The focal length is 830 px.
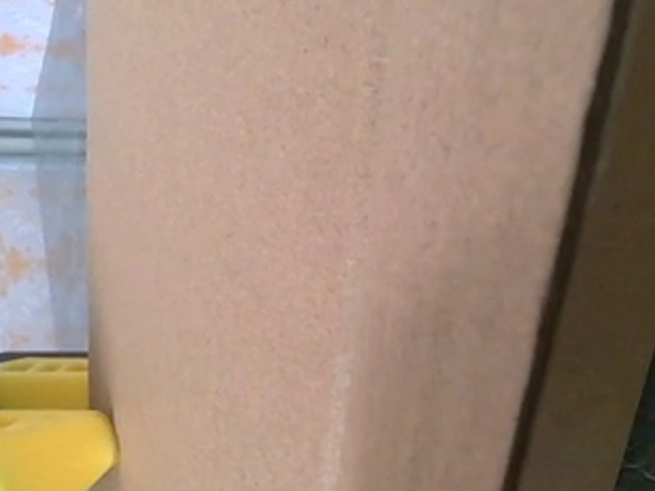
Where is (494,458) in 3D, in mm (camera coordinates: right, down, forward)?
(11, 14, 53)

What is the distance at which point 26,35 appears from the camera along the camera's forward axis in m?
0.680

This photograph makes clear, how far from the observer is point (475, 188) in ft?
0.183

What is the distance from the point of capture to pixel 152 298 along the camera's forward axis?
188 millimetres

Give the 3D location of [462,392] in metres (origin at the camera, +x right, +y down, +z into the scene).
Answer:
(0.009, 0.010, 0.057)

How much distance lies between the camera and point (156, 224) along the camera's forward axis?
182mm

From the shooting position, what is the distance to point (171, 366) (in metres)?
0.177

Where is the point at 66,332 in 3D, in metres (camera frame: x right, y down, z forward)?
(-0.198, 0.067, 0.642)

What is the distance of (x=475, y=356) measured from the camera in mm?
55

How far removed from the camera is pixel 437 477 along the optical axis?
0.195ft

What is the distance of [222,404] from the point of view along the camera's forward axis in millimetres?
148

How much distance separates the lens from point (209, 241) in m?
0.149
